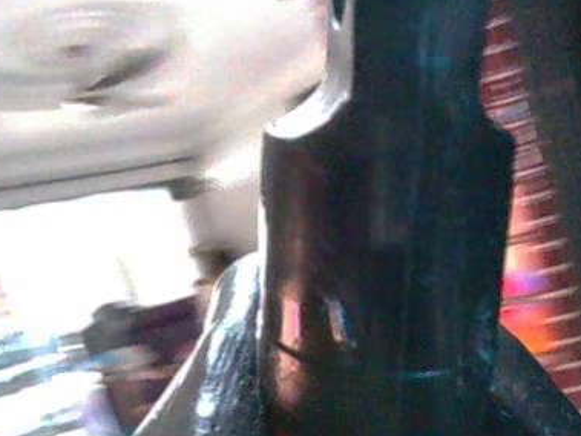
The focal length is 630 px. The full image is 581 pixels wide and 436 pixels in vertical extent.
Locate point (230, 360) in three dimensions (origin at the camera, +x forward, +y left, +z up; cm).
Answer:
(6.5, 0.6, -1.5)

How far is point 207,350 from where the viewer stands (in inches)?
2.64

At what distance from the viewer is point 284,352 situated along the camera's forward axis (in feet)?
0.20

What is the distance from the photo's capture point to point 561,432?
0.06 m

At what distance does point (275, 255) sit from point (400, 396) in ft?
0.06

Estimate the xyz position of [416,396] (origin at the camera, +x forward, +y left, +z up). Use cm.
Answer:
(5.6, -1.2, -1.6)

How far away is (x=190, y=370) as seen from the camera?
66mm

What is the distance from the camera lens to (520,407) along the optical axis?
2.38 inches

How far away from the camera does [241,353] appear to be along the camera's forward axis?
0.07 meters

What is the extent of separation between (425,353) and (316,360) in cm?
1.0

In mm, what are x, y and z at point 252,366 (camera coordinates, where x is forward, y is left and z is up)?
(64, 4, -15)

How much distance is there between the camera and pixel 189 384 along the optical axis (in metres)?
0.06

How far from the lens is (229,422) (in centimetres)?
5.8

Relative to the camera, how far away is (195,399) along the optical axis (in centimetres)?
6.1
